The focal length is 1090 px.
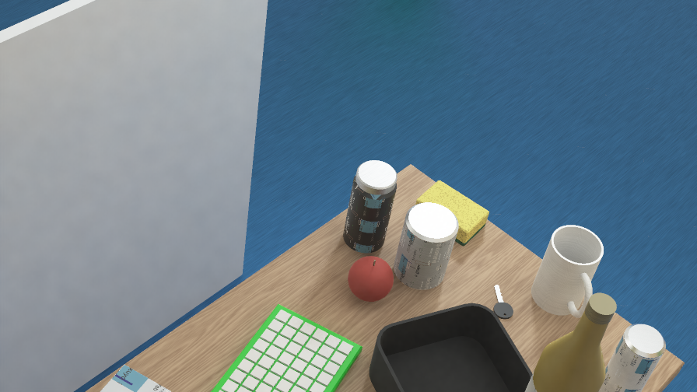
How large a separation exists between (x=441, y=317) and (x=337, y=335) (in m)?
0.140

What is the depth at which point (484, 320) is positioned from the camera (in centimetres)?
145.2

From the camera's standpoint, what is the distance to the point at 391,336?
4.648 feet

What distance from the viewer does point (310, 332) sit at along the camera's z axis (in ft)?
4.730

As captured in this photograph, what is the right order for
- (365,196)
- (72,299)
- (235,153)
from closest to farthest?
(365,196) < (72,299) < (235,153)

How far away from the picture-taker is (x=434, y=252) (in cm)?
147.6

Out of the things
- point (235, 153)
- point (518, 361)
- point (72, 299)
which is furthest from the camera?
point (235, 153)

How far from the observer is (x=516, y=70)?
289.7cm

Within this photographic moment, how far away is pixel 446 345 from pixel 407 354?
5.7 centimetres

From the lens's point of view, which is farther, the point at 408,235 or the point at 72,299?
the point at 72,299

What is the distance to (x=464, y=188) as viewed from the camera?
2.559 m

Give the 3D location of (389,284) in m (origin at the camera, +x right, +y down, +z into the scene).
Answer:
(0.056, 0.121, 1.485)

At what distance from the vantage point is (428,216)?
1487mm

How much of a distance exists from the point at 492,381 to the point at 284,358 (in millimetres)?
278

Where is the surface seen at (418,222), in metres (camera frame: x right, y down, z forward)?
(0.095, 0.036, 1.477)

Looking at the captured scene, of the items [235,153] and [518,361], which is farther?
[235,153]

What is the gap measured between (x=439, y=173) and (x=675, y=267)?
0.579 metres

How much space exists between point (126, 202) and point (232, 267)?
1.533 feet

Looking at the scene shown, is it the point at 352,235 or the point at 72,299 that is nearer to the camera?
the point at 352,235

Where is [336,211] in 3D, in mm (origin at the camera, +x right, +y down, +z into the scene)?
(-27, 36, 2453)

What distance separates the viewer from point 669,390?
2226mm

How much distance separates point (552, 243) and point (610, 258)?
1.034m

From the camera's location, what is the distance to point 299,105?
8.817 feet
